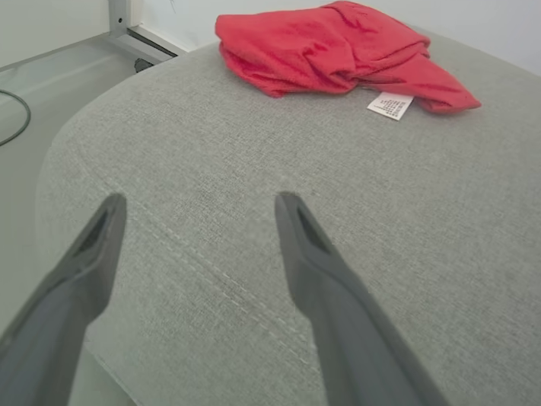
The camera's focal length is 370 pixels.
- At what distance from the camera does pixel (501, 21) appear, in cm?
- 59.7 cm
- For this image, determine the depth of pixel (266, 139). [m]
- 0.275 m
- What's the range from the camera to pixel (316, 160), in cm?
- 27.0 cm
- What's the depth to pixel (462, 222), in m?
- 0.254 m
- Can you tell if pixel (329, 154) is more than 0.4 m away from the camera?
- no
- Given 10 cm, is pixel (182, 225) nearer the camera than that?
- no
